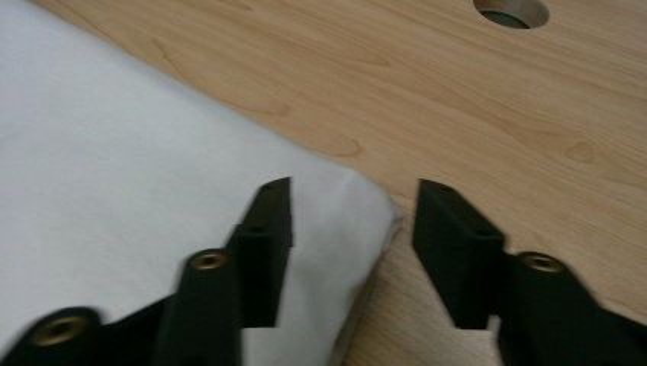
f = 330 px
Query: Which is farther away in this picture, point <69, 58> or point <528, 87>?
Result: Point <528, 87>
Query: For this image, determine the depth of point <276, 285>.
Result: 74 millimetres
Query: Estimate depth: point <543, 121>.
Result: 168 millimetres
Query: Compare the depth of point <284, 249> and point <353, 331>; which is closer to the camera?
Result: Point <284, 249>
